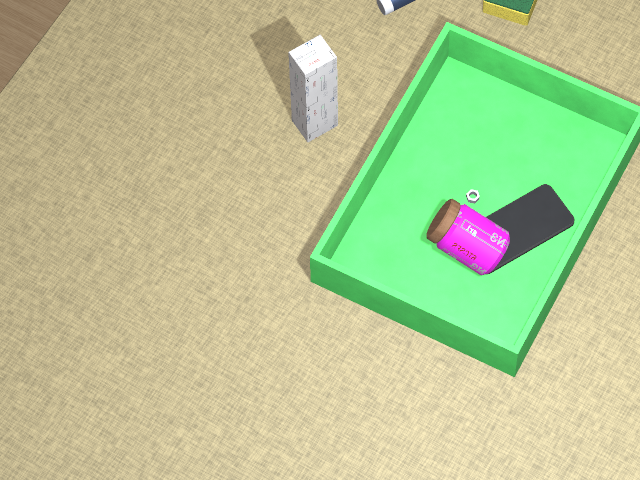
Operator: Need depth of the jar near <468, 237> from the camera. Answer in a sentence.
Robot: I'd say 3.42 meters.
Operator: Need depth of pixel <54, 207> from the camera. Answer in a sentence.
Robot: I'd say 3.54 meters.
Operator: Need depth of the box near <313, 88> from the camera. Answer in a sentence.
Robot: I'd say 3.46 meters.
Operator: Need depth of the phone near <531, 221> from the camera. Answer in a sentence.
Robot: I'd say 3.51 meters.
Operator: Need depth of pixel <458, 305> from the camera. Answer in a sentence.
Robot: I'd say 3.47 meters.
